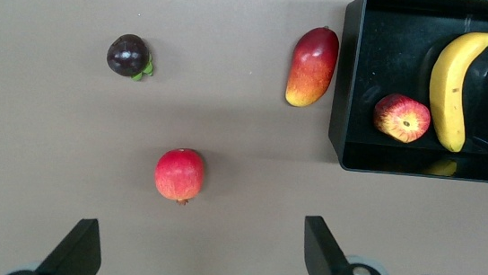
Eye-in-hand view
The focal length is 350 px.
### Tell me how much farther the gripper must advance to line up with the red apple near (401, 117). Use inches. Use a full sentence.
The approach depth from the fingertips to the red apple near (401, 117) is about 13.1 inches.

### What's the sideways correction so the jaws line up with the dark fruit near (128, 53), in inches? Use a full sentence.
To be in line with the dark fruit near (128, 53), the fingertips should slide 5.1 inches to the left.

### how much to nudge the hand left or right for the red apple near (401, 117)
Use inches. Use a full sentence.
The TCP must translate sideways to align with the red apple near (401, 117), by 10.3 inches to the right.

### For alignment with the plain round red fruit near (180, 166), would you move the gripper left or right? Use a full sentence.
To bring the tool in line with the plain round red fruit near (180, 166), nudge it left.

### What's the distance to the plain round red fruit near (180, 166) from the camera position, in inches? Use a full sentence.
The photo places the plain round red fruit near (180, 166) at a depth of 20.4 inches.

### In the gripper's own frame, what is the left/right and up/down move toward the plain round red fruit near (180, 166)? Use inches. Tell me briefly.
You'd move 2.3 inches to the left and 3.0 inches down.

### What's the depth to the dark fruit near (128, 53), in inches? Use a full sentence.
The distance between the lens and the dark fruit near (128, 53) is 19.5 inches.

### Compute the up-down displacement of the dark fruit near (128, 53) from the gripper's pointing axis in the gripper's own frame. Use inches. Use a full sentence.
To bring the jaws onto the dark fruit near (128, 53) vertically in the wrist view, the gripper should travel 3.5 inches up.

